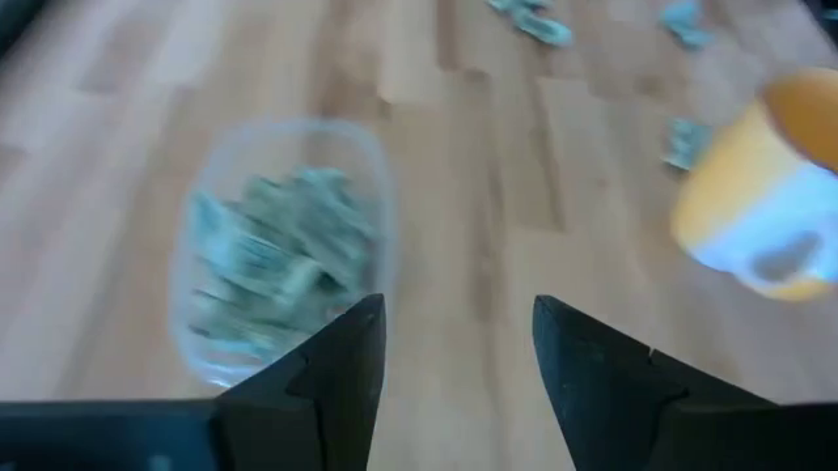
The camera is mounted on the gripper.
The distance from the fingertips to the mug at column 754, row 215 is 197 millimetres.
